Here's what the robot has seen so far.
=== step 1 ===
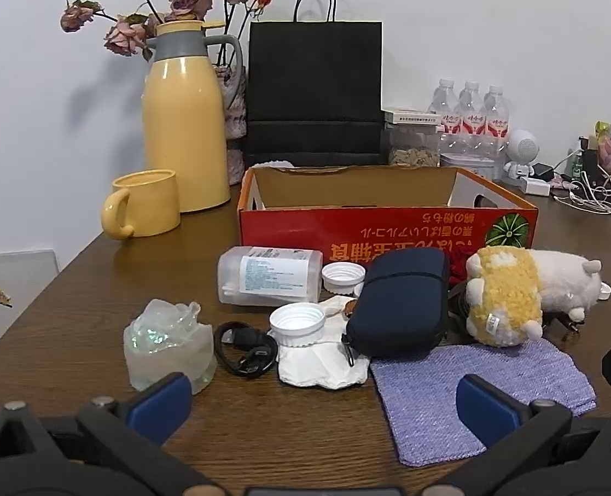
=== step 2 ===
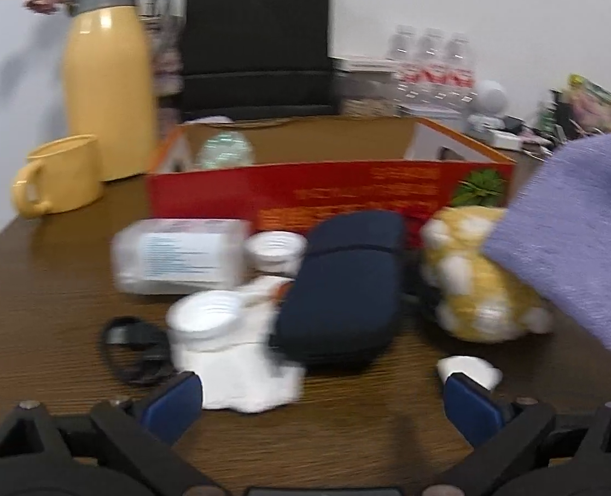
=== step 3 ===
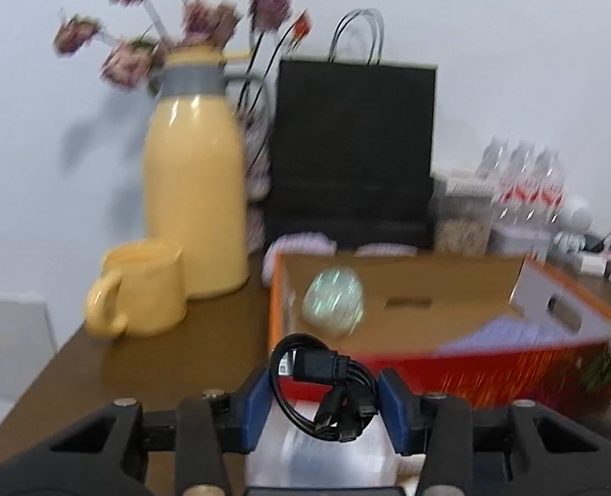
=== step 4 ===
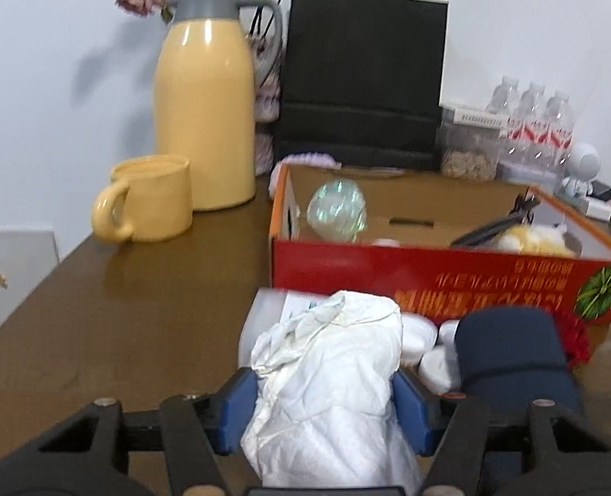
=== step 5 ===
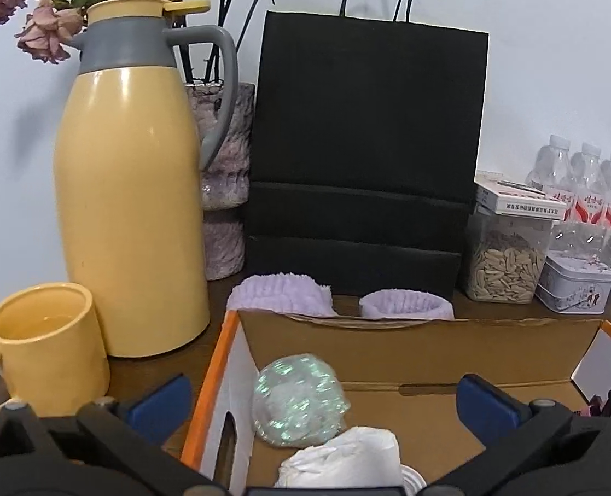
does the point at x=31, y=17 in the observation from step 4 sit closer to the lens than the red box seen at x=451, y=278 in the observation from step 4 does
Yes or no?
No.
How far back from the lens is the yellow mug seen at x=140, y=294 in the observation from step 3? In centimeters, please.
39.4
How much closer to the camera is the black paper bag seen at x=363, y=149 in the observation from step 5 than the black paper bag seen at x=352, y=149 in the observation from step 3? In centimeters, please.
18.5
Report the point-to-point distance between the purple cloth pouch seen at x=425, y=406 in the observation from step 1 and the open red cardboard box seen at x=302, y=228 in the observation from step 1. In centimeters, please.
21.0
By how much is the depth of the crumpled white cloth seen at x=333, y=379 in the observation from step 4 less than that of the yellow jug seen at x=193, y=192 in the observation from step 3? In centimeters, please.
33.3
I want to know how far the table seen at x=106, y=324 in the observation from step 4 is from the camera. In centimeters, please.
28.8
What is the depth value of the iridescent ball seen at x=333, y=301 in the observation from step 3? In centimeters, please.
39.6
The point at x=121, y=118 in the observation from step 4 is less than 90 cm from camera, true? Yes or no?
Yes.
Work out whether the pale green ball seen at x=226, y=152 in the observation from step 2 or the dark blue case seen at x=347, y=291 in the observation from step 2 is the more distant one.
pale green ball
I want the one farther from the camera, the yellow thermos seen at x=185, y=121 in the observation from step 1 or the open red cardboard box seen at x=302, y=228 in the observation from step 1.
yellow thermos
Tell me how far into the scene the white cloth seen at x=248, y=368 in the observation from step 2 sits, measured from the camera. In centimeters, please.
20.0
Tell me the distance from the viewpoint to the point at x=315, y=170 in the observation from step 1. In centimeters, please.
59.1
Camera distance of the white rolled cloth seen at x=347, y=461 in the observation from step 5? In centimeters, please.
21.1
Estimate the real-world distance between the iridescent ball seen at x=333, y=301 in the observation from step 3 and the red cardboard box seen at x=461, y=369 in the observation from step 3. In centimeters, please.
16.1
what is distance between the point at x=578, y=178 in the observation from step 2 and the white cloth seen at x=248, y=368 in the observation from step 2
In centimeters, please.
19.1
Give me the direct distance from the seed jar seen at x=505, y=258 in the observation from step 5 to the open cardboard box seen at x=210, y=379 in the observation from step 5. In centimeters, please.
38.1
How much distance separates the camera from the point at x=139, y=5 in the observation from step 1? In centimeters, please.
72.7
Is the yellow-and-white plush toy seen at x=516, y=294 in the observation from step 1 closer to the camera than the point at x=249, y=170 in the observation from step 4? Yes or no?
Yes.
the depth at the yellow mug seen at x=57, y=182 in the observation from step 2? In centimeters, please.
40.9
